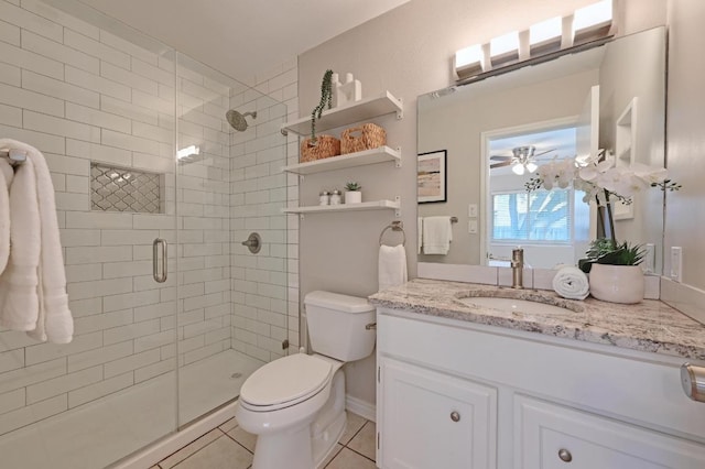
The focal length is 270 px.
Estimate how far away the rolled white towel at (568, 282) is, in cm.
105.1
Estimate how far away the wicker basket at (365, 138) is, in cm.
152.4
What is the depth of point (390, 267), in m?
1.48
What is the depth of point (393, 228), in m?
1.55
